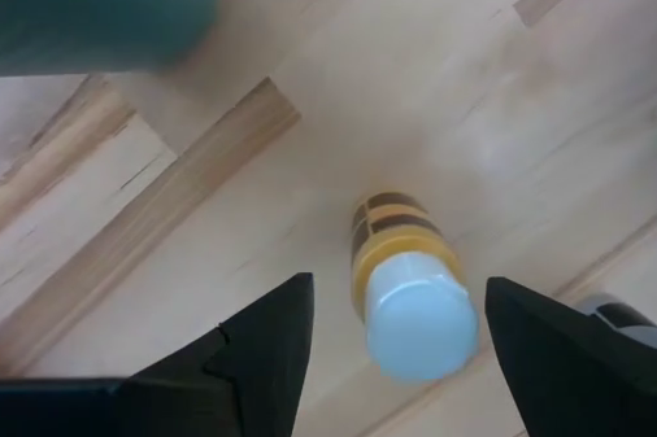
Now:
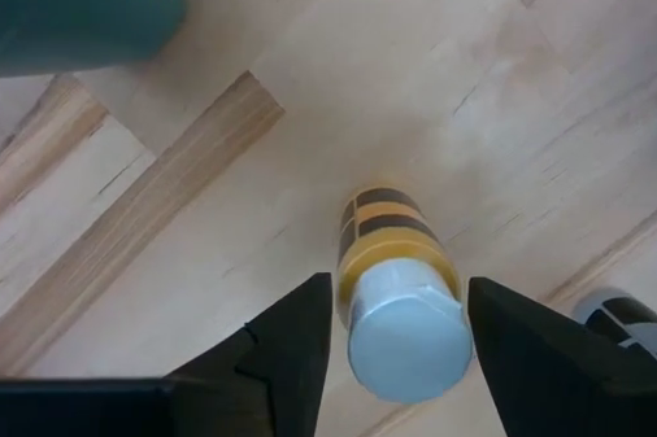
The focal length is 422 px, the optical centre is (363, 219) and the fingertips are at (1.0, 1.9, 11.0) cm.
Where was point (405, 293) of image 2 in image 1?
[417, 279]
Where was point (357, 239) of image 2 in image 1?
[371, 235]
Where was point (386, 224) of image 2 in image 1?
[397, 223]
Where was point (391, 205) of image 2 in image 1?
[401, 207]
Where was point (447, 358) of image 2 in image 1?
[455, 336]
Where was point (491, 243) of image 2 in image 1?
[492, 247]
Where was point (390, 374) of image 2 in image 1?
[403, 351]
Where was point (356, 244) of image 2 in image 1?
[370, 240]
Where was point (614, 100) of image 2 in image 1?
[610, 116]
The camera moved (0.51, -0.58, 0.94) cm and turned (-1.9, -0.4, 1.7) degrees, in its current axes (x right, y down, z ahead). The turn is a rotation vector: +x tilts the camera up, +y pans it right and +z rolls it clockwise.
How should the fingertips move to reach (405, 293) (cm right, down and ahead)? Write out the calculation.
In image 1: (417, 279)
Lens distortion: small
Without the rotation = (417, 279) rotated by (1.9, 0.4, -1.7) degrees = (421, 263)
Parallax in y = 263 − 293 = -30 px
Pixels from centre = 263 − 219 = 44 px
Depth = (focal length × move down − pixels from centre × move ahead) / parallax = (422 × (-0.58) − 44 × 0.94) / (-30) = (-244.76 − 41.36) / (-30) = -286.12 / (-30) = 9.5 cm
Right of the camera = (x − centre x) × depth / focal length = (405 − 363) × 9.5 / 422 = 0.9 cm
Down from the camera = (y − centre y) × depth / focal length = (293 − 219) × 9.5 / 422 = 1.7 cm
From the fingertips = (right, down, depth) − fingertips = (0.9, 1.7, 9.5) − (1.0, 1.9, 11.0) = (-0.1, -0.2, -1.5) cm
Would the fingertips close on that exact spot? yes
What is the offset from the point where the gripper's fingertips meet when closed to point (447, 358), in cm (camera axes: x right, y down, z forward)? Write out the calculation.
In image 1: (455, 336)
Lens distortion: small
Without the rotation = (455, 336) rotated by (1.9, 0.4, -1.7) degrees = (461, 318)
Parallax in y = 318 − 358 = -40 px
Pixels from centre = 318 − 219 = 99 px
Depth = (focal length × move down − pixels from centre × move ahead) / parallax = (422 × (-0.58) − 99 × 0.94) / (-40) = (-244.76 − 93.06) / (-40) = -337.82 / (-40) = 8.4 cm
Right of the camera = (x − centre x) × depth / focal length = (447 − 363) × 8.4 / 422 = 1.7 cm
Down from the camera = (y − centre y) × depth / focal length = (358 − 219) × 8.4 / 422 = 2.8 cm
From the fingertips = (right, down, depth) − fingertips = (1.7, 2.8, 8.4) − (1.0, 1.9, 11.0) = (0.7, 0.9, -2.6) cm
Would the fingertips close on that exact spot? maybe
